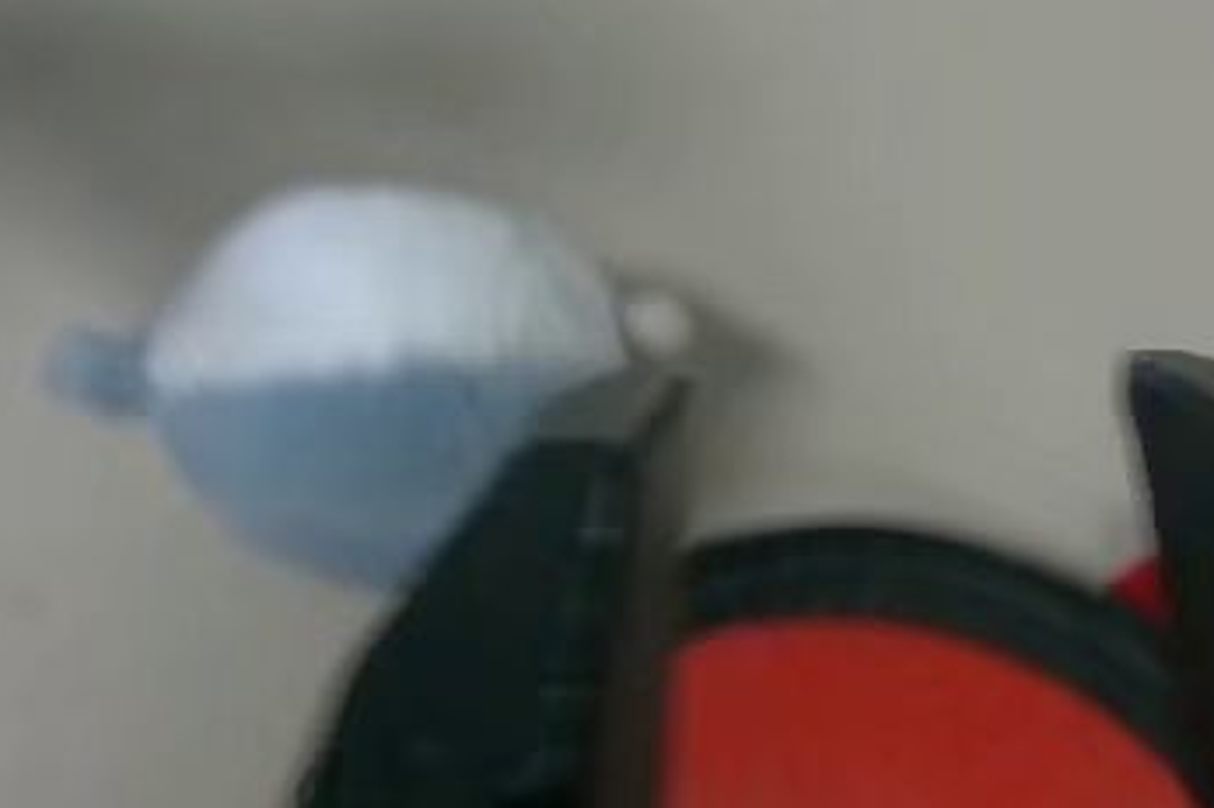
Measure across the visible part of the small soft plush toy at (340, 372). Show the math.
Physical size ≈ 6.6 cm
Edges: (197, 492), (524, 219)
Size in the image = √((524 - 197)² + (492 - 219)²) = 426 px
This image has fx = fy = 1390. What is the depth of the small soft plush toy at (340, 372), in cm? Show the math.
Distance from the camera = focal length · physical size / size in the image = 1390 · 6.6 / 426 = 21.5 cm
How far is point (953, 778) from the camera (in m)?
0.211
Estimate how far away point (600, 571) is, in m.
0.069
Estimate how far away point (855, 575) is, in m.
0.233
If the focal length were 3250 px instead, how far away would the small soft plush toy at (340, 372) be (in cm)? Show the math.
Distance from the camera = focal length · physical size / size in the image = 3250 · 6.6 / 426 = 50.4 cm
